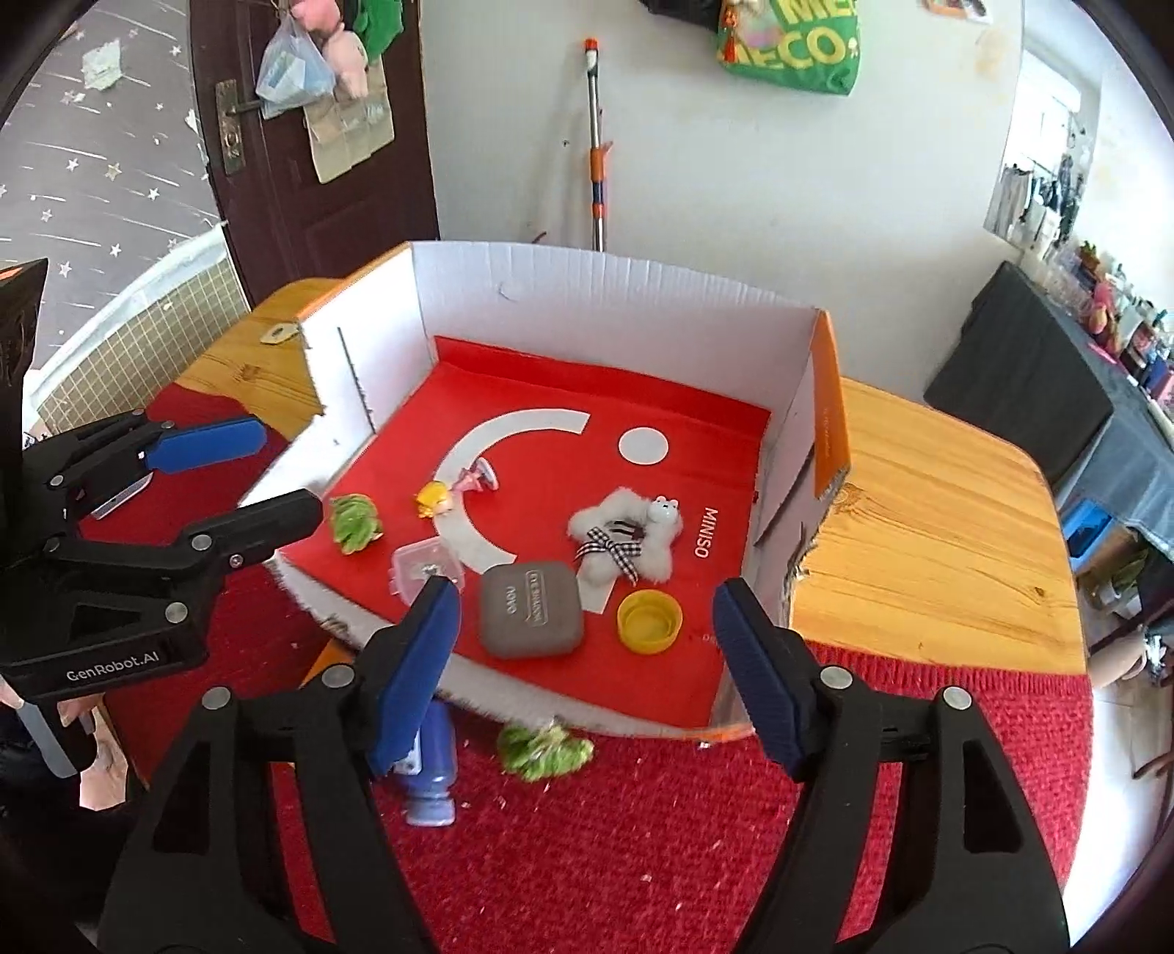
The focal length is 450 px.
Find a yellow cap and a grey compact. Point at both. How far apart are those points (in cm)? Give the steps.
Yellow cap: at (650, 621), depth ≈ 20.3 cm
Grey compact: at (533, 610), depth ≈ 19.5 cm
Difference in the image plane ≈ 5.5 cm
Depth difference = 20.3 − 19.5 = 0.8 cm
Distance = √(difference in the image plane² + depth difference²) = √(5.5² + 0.8²) = 5.6 cm
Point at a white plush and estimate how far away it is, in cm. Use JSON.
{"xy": [628, 540], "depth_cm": 22.8}
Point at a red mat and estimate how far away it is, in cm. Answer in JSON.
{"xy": [661, 823], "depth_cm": 15.0}
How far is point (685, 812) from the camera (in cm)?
15.3
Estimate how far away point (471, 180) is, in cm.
126.8
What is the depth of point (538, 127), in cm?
105.0
